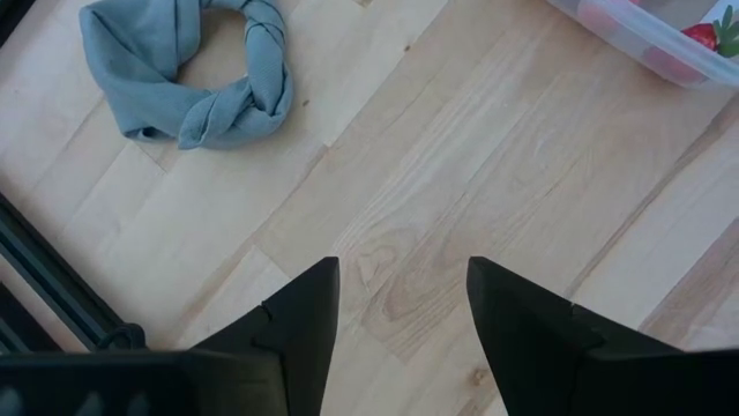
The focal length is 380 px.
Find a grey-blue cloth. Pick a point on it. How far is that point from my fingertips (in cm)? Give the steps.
Where the fingertips would meet: pixel (407, 277), depth ~ 11.0 cm
Grey-blue cloth: pixel (140, 32), depth ~ 27.7 cm
Ahead = object depth - fingertip depth = 27.7 - 11.0 = 16.7 cm
Right of the fingertips ~ -18.4 cm
Down from the fingertips ~ -15.3 cm
Distance = sqrt(ahead**2 + right**2 + down**2) = sqrt(16.7**2 + (-18.4)**2 + (-15.3)**2) = 29.2 cm
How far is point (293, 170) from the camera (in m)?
0.279
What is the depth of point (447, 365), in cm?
25.3
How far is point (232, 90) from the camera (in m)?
0.253
